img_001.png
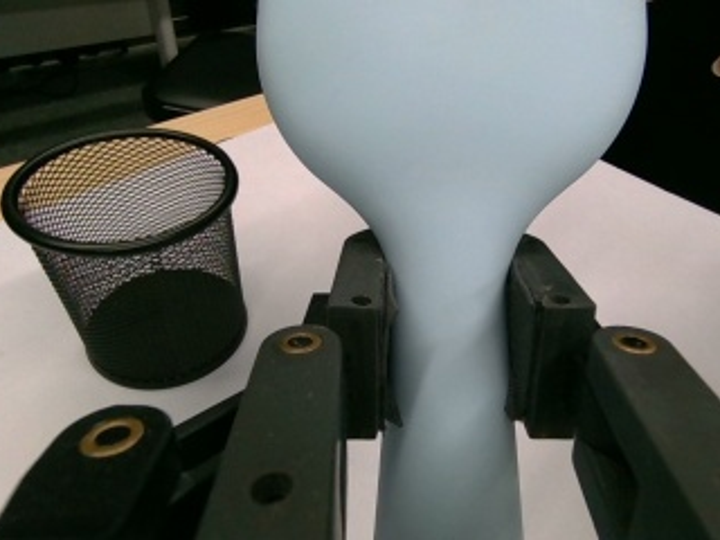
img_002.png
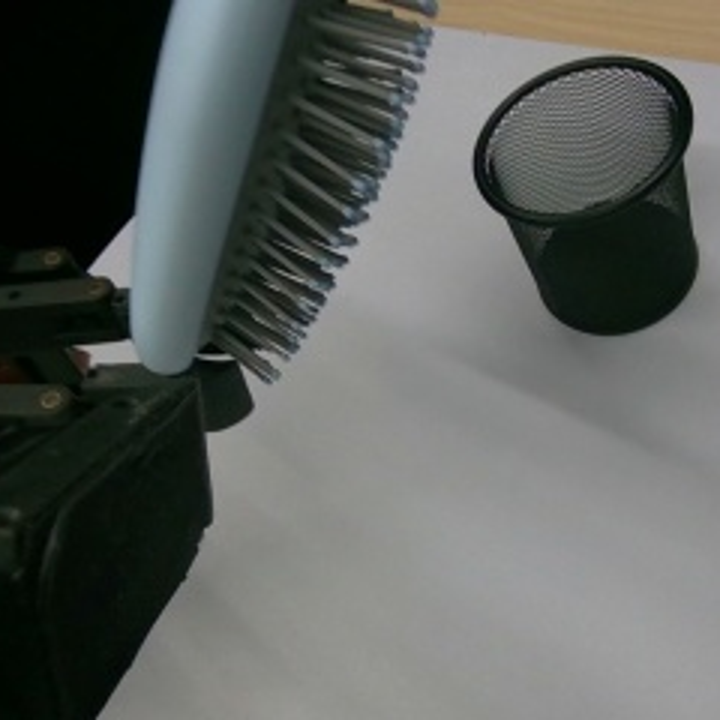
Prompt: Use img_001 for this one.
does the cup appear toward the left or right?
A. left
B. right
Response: A. left

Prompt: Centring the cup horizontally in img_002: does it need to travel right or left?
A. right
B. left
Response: B. left

